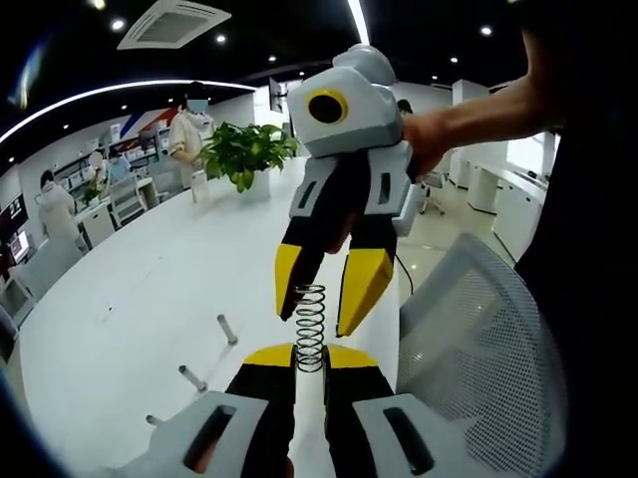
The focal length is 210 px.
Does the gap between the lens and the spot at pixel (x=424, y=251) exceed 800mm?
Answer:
yes
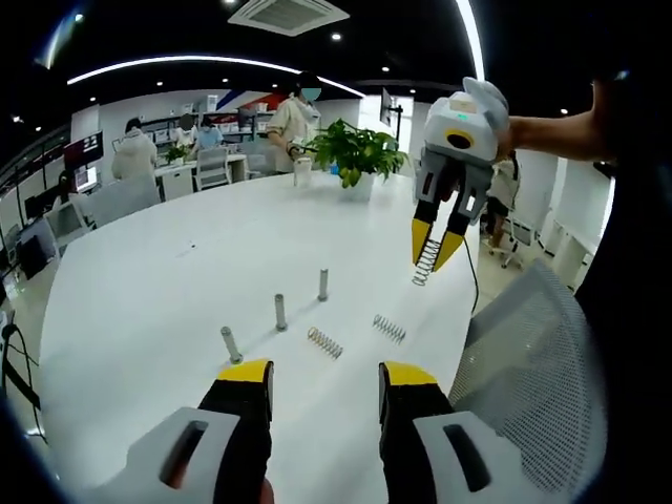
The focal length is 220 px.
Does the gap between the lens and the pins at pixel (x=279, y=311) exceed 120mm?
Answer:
yes
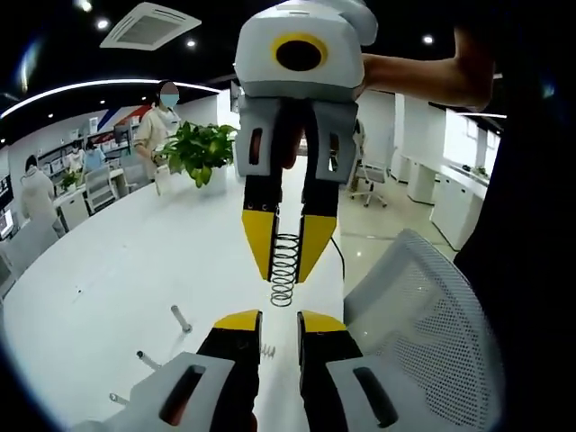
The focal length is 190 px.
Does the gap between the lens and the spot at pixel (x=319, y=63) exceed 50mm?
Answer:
yes
